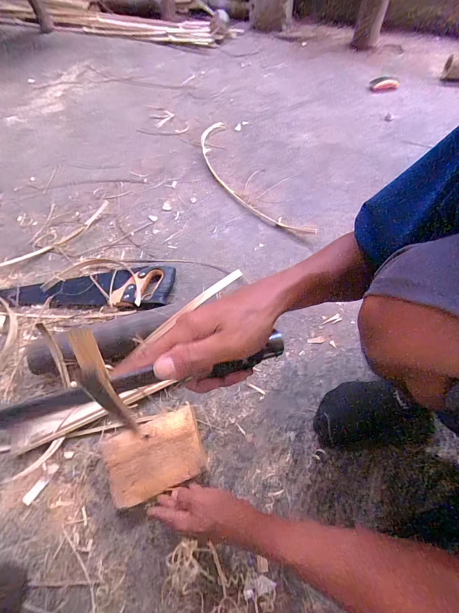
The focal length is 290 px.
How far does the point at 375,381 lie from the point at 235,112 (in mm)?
1049

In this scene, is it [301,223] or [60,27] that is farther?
[60,27]

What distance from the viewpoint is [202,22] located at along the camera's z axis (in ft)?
4.567

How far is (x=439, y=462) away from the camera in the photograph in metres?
0.502

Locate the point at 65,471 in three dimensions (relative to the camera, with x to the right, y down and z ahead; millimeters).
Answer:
(-302, 303, 526)

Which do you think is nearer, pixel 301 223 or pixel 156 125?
pixel 301 223

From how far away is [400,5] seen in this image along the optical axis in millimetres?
1272

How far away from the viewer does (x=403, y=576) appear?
444 millimetres

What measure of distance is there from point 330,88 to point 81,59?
3.496ft

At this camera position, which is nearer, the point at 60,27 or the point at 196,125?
the point at 196,125

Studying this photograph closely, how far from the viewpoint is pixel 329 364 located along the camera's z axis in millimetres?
604

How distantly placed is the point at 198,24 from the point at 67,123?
34.85 inches

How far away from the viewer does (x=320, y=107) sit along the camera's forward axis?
1073mm

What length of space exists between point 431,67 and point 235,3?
96.9 centimetres

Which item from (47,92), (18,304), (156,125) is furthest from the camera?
(47,92)

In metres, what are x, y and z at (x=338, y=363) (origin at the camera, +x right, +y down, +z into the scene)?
(0.231, 0.121, 0.603)

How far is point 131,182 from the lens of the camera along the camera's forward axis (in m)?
0.894

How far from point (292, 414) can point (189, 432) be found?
0.205m

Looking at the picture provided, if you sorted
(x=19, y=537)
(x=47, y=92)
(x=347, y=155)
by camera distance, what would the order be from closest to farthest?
(x=19, y=537) → (x=347, y=155) → (x=47, y=92)

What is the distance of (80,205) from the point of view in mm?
862

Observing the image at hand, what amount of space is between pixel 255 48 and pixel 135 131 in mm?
762

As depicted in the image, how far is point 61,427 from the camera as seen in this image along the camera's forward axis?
0.547 metres

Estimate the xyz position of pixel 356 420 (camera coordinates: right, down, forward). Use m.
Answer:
(0.245, 0.219, 0.549)
